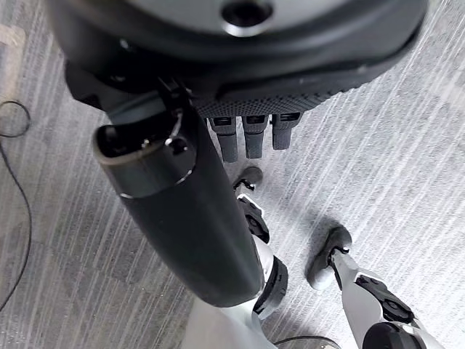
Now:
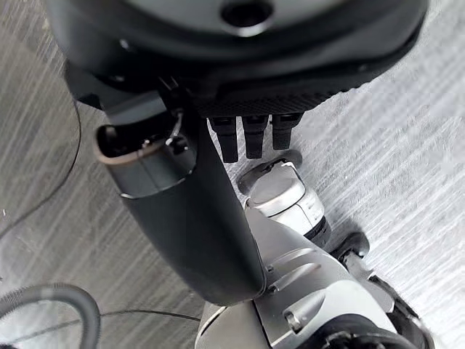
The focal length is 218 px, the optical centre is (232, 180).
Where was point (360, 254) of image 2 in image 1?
[345, 248]
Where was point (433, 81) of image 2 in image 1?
hidden
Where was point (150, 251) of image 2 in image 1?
[140, 309]
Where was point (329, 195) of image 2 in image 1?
[299, 200]
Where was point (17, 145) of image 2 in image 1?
out of view
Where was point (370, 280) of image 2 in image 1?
[359, 276]
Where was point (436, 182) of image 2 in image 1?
[393, 159]
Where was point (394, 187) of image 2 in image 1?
[356, 175]
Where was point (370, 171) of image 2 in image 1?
[329, 166]
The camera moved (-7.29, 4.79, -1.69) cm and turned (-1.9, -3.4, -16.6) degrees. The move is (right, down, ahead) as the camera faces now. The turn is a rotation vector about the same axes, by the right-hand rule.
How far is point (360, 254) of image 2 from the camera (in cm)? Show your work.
Same point in image 1: (345, 248)
Lens distortion: small
With the camera's turn undone = (345, 248) rotated by (1.9, 3.4, 16.6) degrees = (336, 274)
Shift in x = 336 − 360 = -24 px
Pixels from centre = 336 − 232 = 104 px
Depth = (focal length × move right − pixels from centre × move ahead) / shift = (218 × (-7.29) − 104 × (-1.69)) / (-24) = (-1589.22 − (-175.76)) / (-24) = -1413.46 / (-24) = 58.9 cm
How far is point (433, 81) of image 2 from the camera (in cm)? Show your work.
Same point in image 1: hidden, so can't triangulate
Depth by eye ≈ 51.8 cm
